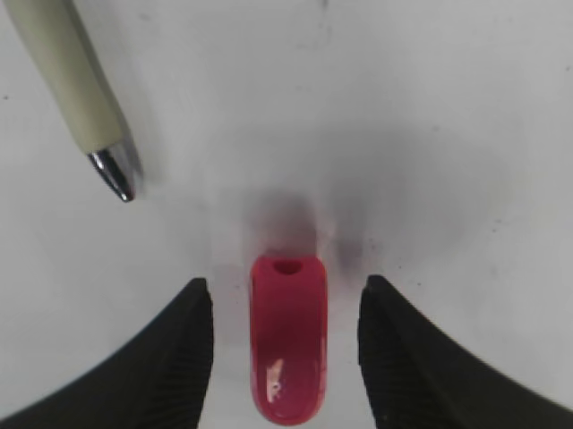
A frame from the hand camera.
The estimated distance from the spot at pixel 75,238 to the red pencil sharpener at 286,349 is 3 inches.
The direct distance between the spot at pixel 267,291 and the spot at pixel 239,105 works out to 2 inches.
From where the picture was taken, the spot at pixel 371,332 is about 4 inches away.
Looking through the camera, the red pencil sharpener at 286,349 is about 4 inches away.
